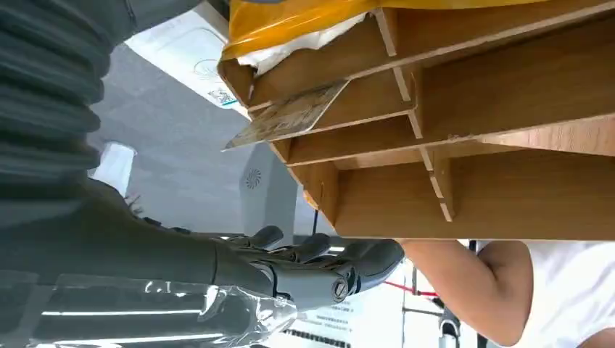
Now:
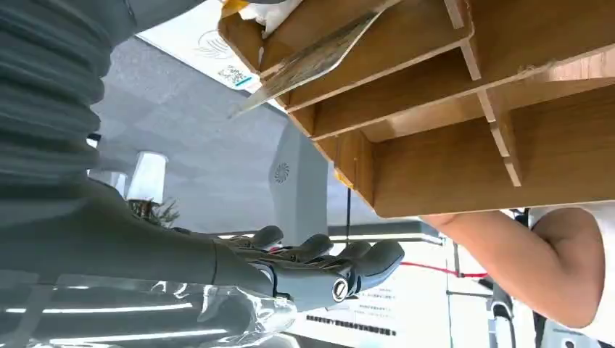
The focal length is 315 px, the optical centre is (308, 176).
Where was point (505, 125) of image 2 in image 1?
[442, 171]
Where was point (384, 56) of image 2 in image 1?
[350, 110]
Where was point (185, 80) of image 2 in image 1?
[165, 75]
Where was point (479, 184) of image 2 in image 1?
[421, 216]
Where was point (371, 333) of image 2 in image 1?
[326, 344]
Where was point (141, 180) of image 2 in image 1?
[106, 171]
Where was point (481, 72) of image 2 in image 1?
[423, 133]
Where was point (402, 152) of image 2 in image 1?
[363, 181]
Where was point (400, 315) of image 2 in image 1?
[357, 328]
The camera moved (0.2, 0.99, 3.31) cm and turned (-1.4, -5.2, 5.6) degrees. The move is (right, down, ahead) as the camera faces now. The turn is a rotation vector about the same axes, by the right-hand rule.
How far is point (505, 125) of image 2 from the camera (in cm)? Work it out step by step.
Same point in image 1: (442, 171)
Lens distortion: small
With the camera's turn undone = (442, 171) rotated by (1.4, 5.2, -5.6) degrees = (476, 148)
Shift in x = 476 - 505 = -29 px
Pixels from centre = 476 - 308 = 168 px
Depth = (focal length * move right - pixels from centre * move ahead) / shift = (315 * 0.2 - 168 * 3.31) / (-29) = (63 - 556.08) / (-29) = -493.08 / (-29) = 17.0 cm
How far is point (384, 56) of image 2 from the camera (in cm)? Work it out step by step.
Same point in image 1: (350, 110)
Lens distortion: small
With the camera's turn undone = (350, 110) rotated by (1.4, 5.2, -5.6) degrees = (373, 96)
Shift in y = 96 - 56 = 40 px
Pixels from centre = 96 - 176 = -80 px
Depth = (focal length * move down - pixels from centre * move ahead) / shift = (315 * 0.99 - (-80) * 3.31) / 40 = (311.85 - (-264.8)) / 40 = 576.65 / 40 = 14.4 cm
